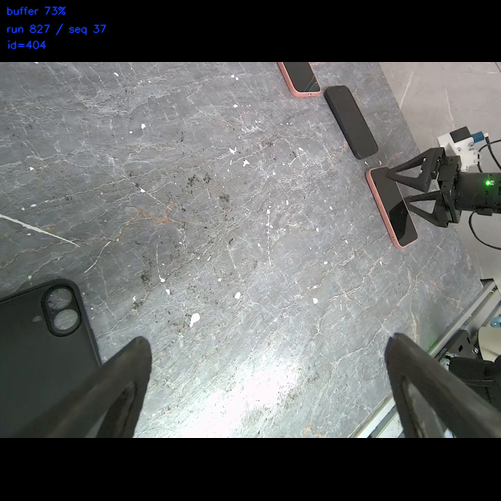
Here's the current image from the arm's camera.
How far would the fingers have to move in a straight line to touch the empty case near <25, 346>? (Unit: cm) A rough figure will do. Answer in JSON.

{"estimate_cm": 22}

